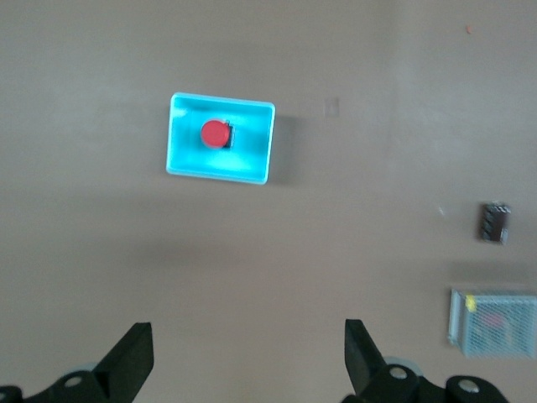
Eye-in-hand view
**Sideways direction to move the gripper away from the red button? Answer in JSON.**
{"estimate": "right"}

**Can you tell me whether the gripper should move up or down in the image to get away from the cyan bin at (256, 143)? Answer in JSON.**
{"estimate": "down"}

